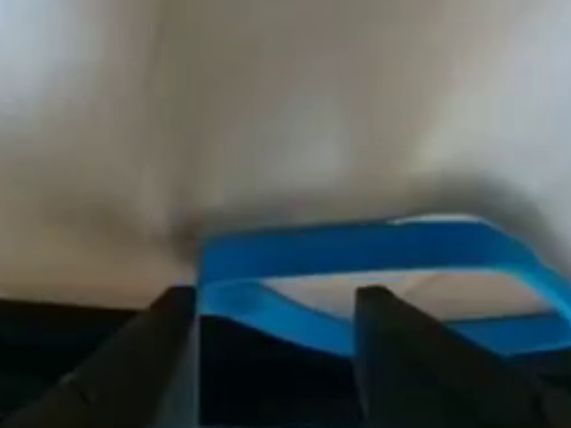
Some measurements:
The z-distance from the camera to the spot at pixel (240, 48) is 6.0 cm.
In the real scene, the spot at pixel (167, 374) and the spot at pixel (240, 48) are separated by 3.4 cm, point to point.
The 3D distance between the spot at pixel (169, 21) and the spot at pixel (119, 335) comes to 4.2 cm.
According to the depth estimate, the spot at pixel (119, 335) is 8.4 cm from the camera.
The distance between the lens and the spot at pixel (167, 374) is 7.4 cm.
